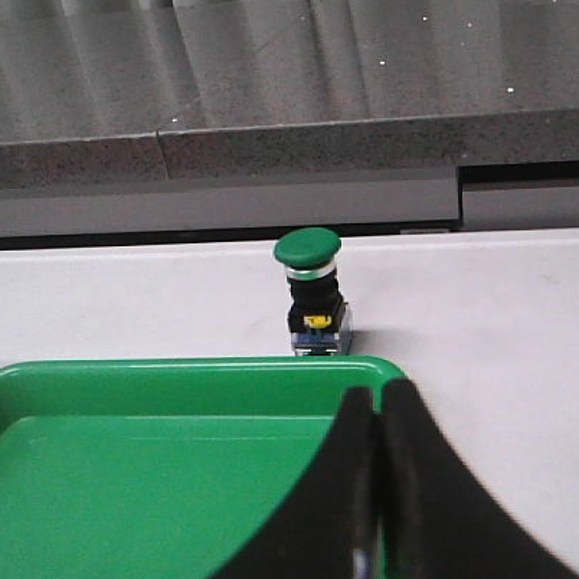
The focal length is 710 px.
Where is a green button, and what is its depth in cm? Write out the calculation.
Location: (308, 247)
Edges: (275, 248), (339, 248)
Span in pixels = 339 - 275 = 64 px
Physical span ~ 3.6 cm
Depth = focal length * physical span / span in pixels = 710 * 3.6 / 64 = 39.9 cm
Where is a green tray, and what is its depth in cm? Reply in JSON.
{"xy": [81, 483], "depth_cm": 36.1}
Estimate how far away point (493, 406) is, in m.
0.378
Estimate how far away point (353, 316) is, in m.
0.472
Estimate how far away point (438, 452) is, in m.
0.089
